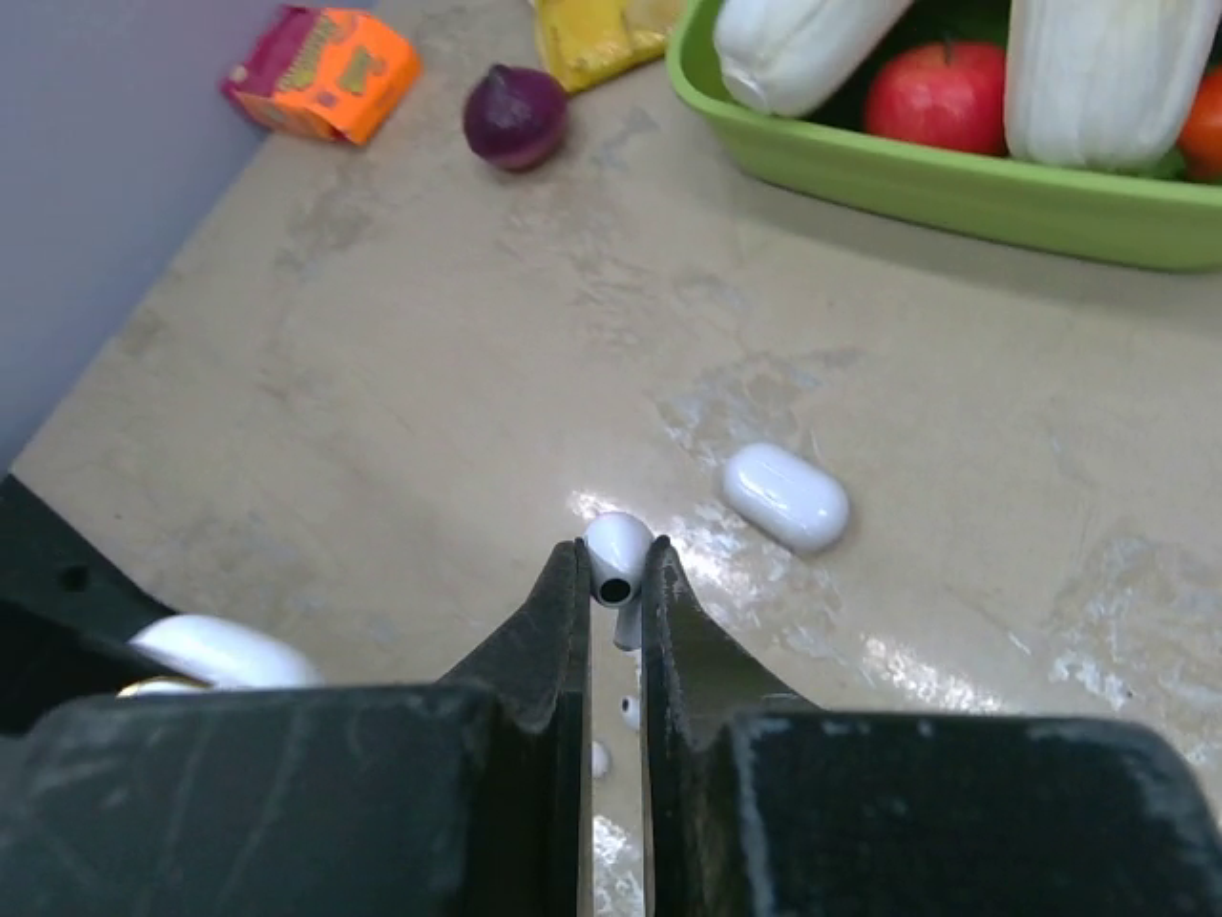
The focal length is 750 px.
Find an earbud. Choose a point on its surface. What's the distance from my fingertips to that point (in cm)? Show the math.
Where the fingertips would meet: pixel (618, 560), depth ≈ 14.9 cm
Earbud: pixel (617, 539), depth ≈ 13.7 cm
Ahead = object depth - fingertip depth = 13.7 - 14.9 = -1.2 cm
Right of the fingertips ≈ 0.0 cm
Down from the fingertips ≈ -0.5 cm
Distance = √(ahead² + right² + down²) = √((-1.2)² + 0.0² + (-0.5)²) = 1.3 cm
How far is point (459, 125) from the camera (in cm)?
59.4
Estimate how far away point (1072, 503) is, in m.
0.348
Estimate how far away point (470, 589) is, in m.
0.429
